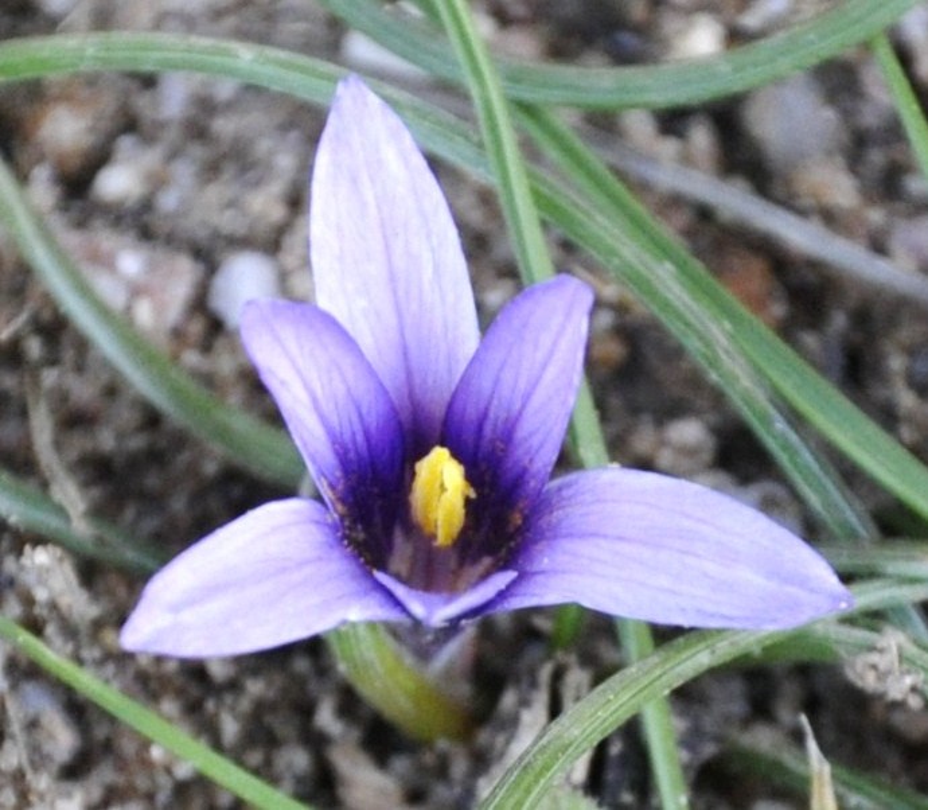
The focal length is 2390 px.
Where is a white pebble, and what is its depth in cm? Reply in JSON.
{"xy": [375, 58], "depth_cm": 8.7}
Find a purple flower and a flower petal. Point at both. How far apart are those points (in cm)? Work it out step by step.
Purple flower: at (449, 450), depth ≈ 7.0 cm
Flower petal: at (390, 257), depth ≈ 6.8 cm
Difference across the image ≈ 0.6 cm
Depth difference = 7.0 - 6.8 = 0.2 cm
Straight-line distance = √(difference across the image² + depth difference²) = √(0.6² + 0.2²) = 0.6 cm
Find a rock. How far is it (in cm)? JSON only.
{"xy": [137, 277], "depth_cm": 8.4}
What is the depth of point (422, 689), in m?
0.076
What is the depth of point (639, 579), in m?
0.064
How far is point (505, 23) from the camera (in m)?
0.090
